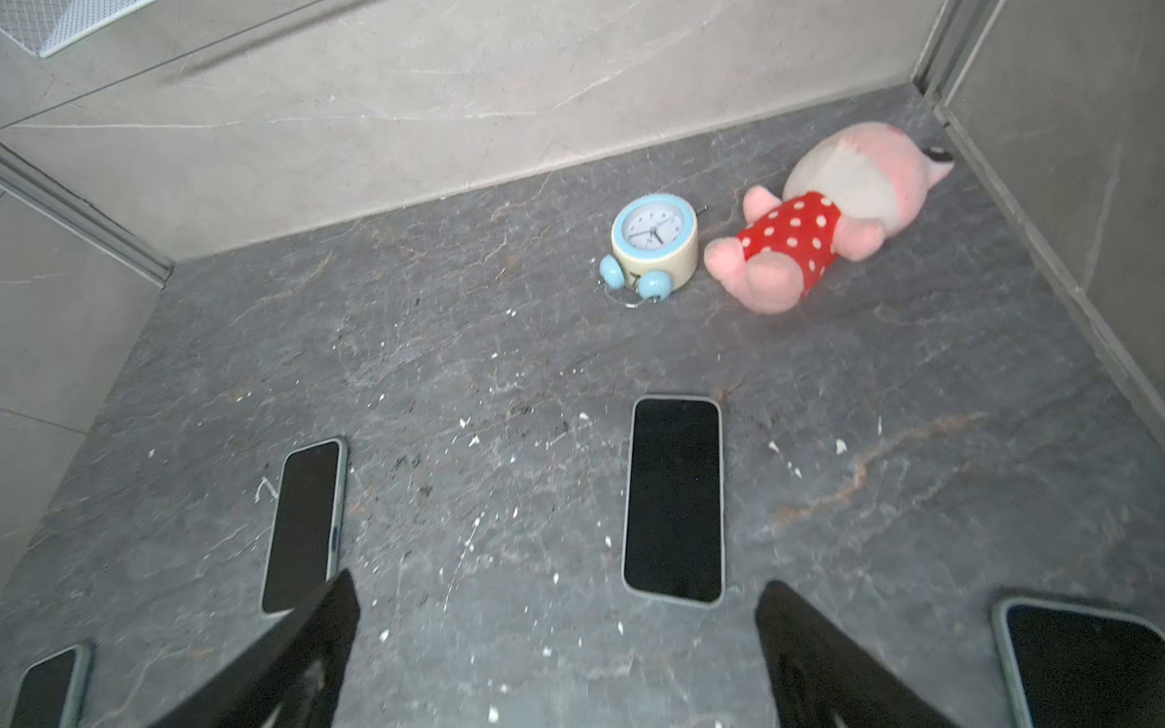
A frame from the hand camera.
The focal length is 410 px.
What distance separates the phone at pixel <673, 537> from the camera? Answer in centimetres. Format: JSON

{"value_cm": 31.6}

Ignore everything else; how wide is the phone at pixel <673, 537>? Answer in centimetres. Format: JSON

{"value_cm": 7.5}

